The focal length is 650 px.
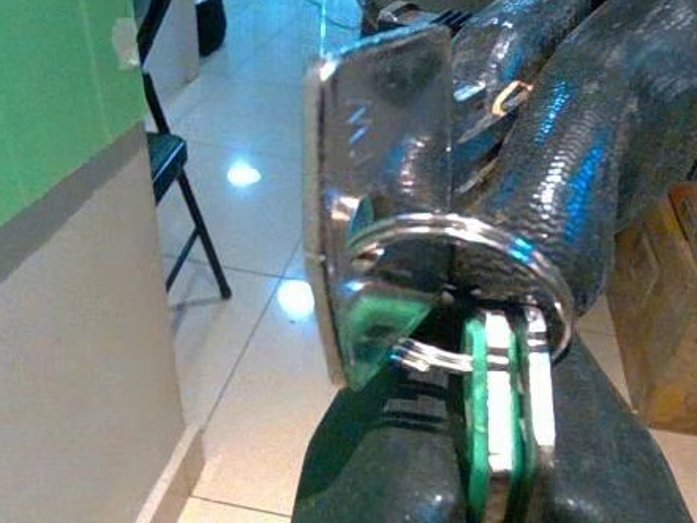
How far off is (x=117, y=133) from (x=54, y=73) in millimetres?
119

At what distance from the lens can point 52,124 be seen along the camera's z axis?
522 mm

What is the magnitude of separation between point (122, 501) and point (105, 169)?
42.8 cm

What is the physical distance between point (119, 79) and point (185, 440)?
1.832ft

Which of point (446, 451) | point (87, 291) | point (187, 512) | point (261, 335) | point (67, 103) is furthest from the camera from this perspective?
point (261, 335)

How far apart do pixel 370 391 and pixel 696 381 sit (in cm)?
118.1

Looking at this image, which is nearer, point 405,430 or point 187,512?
point 405,430

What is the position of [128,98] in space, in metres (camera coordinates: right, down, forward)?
(-0.209, -0.157, 0.634)

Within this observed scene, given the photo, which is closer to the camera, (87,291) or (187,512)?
(87,291)

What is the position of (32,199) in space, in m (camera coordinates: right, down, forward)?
(-0.243, -0.048, 0.517)

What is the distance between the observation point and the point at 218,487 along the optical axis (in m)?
1.013

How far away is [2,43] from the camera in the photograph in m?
0.449

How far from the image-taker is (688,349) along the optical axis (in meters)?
1.033

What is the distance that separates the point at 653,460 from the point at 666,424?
4.030 feet

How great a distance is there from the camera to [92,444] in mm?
724

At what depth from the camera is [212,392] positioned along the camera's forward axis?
1.148m

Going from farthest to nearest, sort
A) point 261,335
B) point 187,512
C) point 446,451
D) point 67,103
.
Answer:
1. point 261,335
2. point 187,512
3. point 67,103
4. point 446,451

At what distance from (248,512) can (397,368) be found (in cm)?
99.8

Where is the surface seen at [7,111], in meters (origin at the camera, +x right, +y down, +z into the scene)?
(-0.236, -0.105, 0.466)

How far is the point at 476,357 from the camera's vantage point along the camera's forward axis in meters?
0.064

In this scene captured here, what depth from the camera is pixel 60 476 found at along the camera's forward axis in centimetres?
67.6

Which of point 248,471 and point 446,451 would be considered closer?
point 446,451

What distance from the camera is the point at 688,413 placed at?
1.105 m
